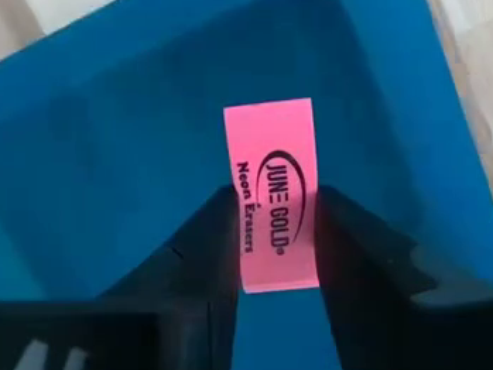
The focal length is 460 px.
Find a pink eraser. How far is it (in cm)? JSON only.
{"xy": [274, 197], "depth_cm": 9.9}
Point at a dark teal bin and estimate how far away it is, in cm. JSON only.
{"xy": [31, 154], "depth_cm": 18.6}
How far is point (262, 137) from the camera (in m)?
0.10
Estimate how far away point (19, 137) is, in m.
0.18
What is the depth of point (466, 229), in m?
0.16
